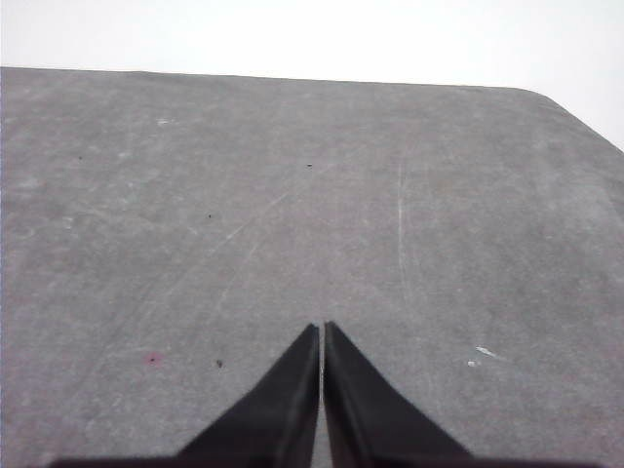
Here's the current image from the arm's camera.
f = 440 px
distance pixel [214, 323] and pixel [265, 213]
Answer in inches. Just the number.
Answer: 5.0
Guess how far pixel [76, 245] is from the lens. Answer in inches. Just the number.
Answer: 12.7
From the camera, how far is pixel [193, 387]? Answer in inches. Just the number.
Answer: 9.2
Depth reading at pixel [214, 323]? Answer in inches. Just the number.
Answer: 10.6
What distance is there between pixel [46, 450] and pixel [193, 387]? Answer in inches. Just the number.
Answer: 2.7
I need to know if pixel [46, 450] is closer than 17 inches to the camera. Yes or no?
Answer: Yes.
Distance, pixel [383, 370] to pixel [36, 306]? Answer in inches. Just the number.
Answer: 8.4
